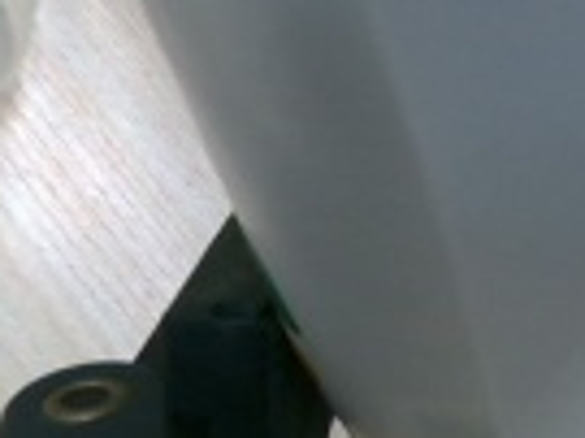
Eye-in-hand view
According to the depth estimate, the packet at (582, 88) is 4.3 cm from the camera.
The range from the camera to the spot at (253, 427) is 7.8 cm.
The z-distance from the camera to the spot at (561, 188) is 4.7 cm.
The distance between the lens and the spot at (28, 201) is 17.2 cm.
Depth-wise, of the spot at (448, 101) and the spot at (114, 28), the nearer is the spot at (448, 101).
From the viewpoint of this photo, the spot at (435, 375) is 6.1 cm away.
